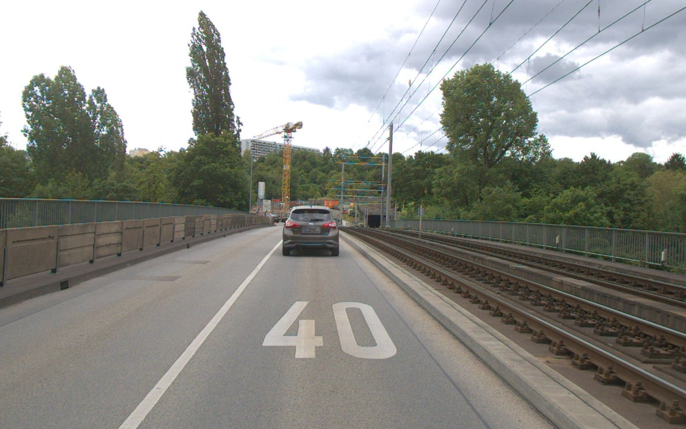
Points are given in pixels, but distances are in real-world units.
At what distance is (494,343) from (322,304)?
3.95 meters

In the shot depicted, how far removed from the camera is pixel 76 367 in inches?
242

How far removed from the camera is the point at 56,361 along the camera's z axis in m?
6.41

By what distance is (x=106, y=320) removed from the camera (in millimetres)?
8502

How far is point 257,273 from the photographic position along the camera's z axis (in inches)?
595

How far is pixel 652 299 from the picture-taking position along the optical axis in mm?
12056

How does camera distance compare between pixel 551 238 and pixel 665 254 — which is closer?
pixel 665 254

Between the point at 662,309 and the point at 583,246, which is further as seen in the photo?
the point at 583,246

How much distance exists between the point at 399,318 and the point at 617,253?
1447 centimetres

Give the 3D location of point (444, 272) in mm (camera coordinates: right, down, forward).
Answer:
(2608, 1414, 17417)

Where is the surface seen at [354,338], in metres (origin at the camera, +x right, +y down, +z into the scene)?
(0.13, 1.35, 7.72)

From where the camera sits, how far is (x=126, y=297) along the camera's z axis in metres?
10.7

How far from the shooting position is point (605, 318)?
9601 mm

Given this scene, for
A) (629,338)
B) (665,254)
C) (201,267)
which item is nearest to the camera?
(629,338)

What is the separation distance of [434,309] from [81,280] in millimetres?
6625

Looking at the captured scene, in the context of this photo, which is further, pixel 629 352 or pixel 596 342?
pixel 596 342

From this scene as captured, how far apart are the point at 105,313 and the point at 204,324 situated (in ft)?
5.09

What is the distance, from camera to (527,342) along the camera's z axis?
26.5 ft

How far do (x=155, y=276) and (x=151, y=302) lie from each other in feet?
12.0

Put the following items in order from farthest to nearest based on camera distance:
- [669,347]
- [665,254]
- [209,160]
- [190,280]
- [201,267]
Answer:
[209,160] → [665,254] → [201,267] → [190,280] → [669,347]

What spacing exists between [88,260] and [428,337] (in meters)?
9.06

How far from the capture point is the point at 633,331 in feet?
29.5

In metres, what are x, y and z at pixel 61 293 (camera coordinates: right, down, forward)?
(-4.61, 1.23, 10.93)
